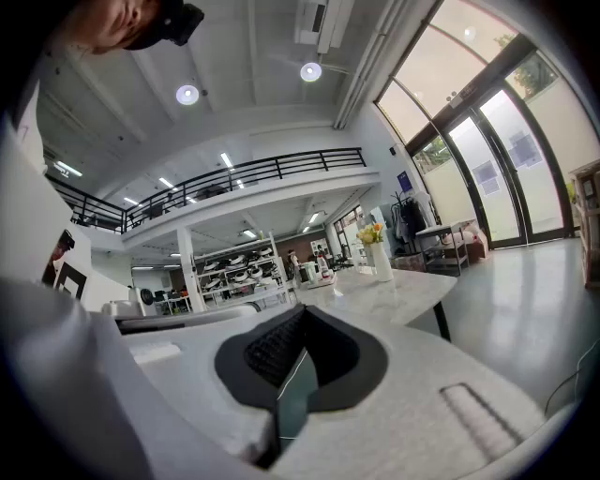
Question: Camera-to-spot at pixel (243, 275) range? Tell me briefly.
Answer: Approximately 464 cm.

Question: Camera-to-spot at pixel (237, 118) range? Tell me briefly.
Answer: Approximately 519 cm.

Question: Camera-to-spot at pixel (227, 124) range? Tell me briefly.
Answer: Approximately 512 cm.

